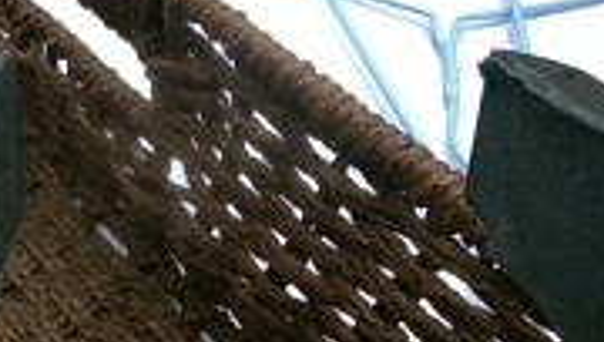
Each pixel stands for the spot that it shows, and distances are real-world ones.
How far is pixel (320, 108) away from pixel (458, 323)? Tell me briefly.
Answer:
roughly 5.1 cm
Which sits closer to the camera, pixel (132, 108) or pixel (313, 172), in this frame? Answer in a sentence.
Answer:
Pixel (313, 172) is closest.
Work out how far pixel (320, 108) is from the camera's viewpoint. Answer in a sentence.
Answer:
It's roughly 15.0 cm from the lens.
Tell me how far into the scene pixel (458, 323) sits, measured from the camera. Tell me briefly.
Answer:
15.3 cm, roughly.
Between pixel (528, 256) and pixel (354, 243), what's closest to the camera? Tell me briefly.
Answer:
Looks like pixel (528, 256).
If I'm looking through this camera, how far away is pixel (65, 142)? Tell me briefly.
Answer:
24.8 cm from the camera.
